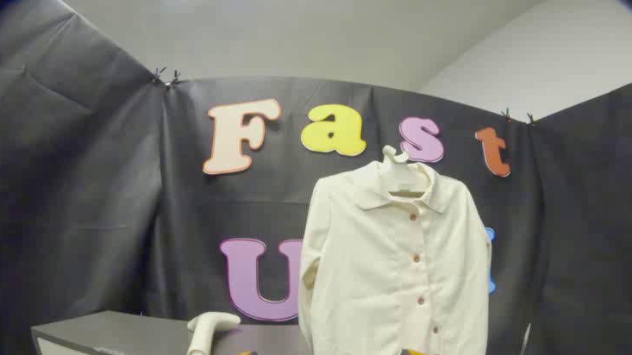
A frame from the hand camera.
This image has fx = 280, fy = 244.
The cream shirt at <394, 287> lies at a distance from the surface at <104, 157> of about 0.866 m.
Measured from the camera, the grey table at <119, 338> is 0.332 m away.
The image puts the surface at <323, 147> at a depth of 0.966 m.
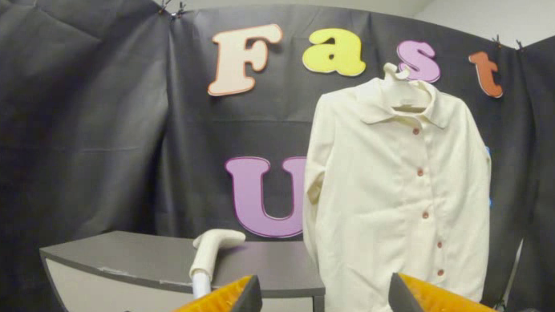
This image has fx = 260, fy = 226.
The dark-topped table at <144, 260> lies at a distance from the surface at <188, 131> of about 0.544 m.
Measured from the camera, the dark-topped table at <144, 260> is 0.396 m away.
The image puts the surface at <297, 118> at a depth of 0.841 m.
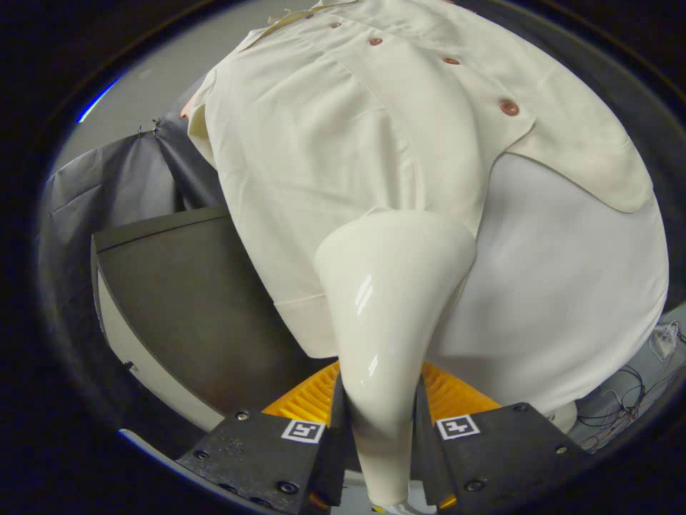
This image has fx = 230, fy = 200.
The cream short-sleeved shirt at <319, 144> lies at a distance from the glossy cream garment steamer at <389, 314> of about 0.150 m.
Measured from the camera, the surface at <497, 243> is 0.131 m away.
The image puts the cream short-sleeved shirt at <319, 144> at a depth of 0.163 m.
